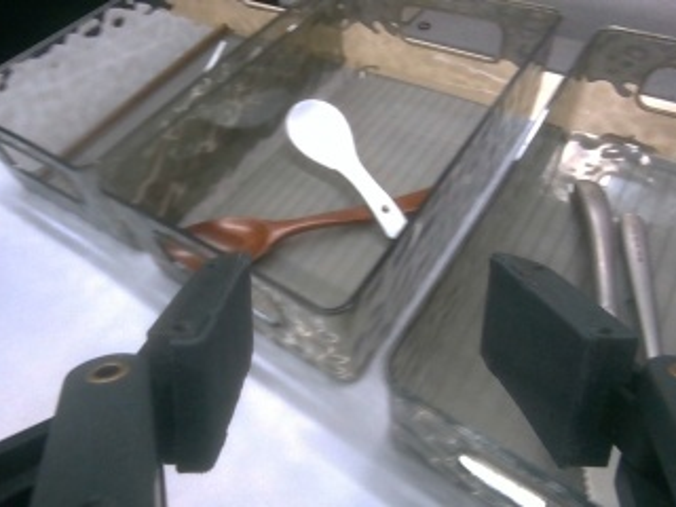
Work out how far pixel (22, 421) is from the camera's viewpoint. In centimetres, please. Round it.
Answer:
About 24 centimetres.
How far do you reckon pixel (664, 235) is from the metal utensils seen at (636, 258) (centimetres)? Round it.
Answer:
About 3 centimetres.
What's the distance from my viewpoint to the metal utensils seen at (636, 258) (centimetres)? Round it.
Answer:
About 26 centimetres.
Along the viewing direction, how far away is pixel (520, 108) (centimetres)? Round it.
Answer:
About 29 centimetres.
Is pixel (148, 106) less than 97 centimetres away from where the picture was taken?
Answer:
Yes.
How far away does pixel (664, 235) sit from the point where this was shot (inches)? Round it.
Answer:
About 11 inches.
